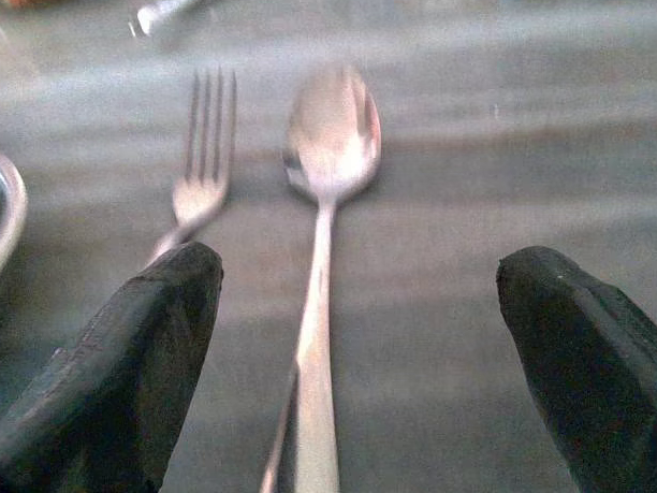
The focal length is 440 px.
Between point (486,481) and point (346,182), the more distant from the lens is point (346,182).
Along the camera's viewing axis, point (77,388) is 54mm out.
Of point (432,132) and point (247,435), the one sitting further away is point (432,132).
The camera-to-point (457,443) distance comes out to 94mm.
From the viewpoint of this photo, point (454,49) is 214mm away.
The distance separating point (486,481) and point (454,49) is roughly 195mm.
